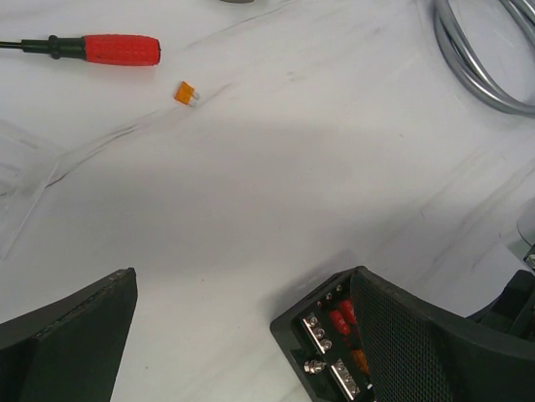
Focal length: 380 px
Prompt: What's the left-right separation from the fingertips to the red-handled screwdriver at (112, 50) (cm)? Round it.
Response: My estimate is 9 centimetres to the left.

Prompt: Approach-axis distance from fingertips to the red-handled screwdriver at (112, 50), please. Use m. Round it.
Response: Roughly 0.20 metres.

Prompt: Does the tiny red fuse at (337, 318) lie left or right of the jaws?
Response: Right, that's it.

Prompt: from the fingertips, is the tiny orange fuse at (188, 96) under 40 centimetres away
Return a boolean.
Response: true

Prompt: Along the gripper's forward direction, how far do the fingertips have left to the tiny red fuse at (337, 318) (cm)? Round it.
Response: 5 centimetres from the fingertips.

